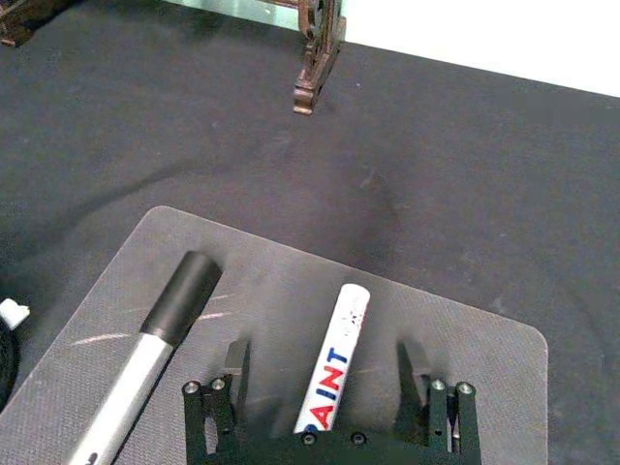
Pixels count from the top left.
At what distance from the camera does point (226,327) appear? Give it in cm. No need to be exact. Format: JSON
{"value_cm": 19}

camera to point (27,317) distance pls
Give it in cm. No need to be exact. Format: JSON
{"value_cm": 19}

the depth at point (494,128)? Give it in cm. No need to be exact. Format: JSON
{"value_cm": 27}

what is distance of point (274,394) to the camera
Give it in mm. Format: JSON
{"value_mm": 171}

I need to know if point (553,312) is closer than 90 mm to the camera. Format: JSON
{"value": false}

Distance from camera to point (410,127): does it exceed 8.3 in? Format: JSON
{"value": true}

